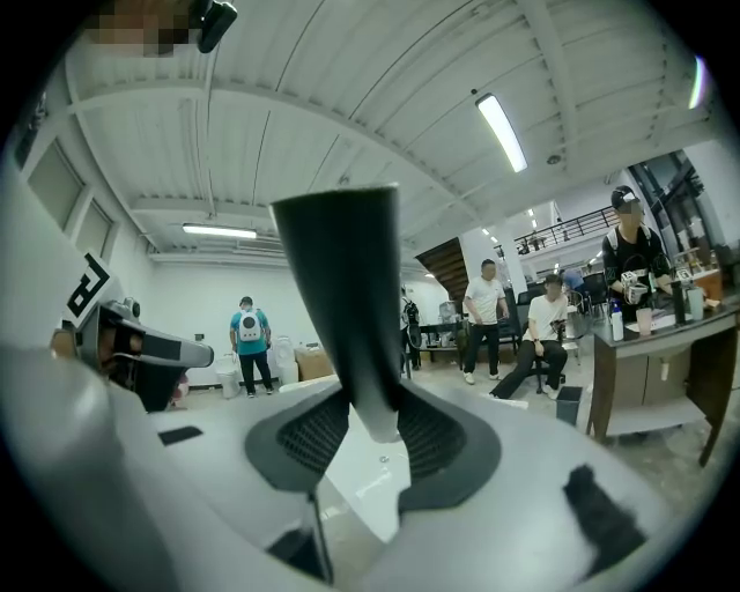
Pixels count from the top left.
Depth to the spot at column 491, row 162, please. Answer in a sentence.
Its depth is about 6.0 feet.
how far away is the spot at column 360, row 143 from the camera in this shot
Answer in a sentence.
Its depth is about 4.7 feet.
how far away is the spot at column 257, row 268 from the camera in this shot
Answer in a sentence.
The depth is 11.5 feet.
